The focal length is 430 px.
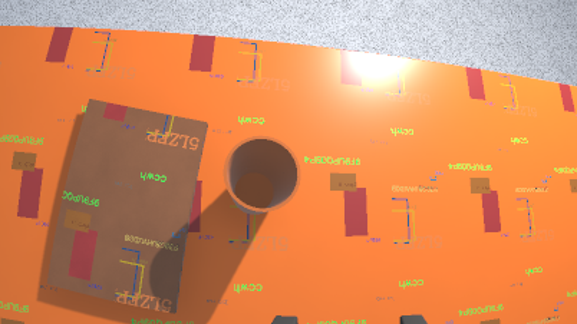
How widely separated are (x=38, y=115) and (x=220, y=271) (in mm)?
273

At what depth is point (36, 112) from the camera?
1.465 ft

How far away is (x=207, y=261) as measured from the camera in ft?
1.445

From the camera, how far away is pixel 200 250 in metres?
0.442

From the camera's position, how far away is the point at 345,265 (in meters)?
0.462

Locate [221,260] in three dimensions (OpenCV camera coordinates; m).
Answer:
(-0.071, 0.102, 0.443)

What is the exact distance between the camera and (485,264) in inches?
19.19

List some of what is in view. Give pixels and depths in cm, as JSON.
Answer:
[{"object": "book", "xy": [128, 205], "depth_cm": 42.6}, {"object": "cup", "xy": [261, 174], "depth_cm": 46.9}]

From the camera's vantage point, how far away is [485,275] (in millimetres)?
484

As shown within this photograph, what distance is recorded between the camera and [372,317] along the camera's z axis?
45.1 cm

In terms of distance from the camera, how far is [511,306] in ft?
1.569

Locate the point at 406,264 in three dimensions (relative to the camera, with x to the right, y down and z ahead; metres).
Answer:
(0.132, 0.118, 0.473)
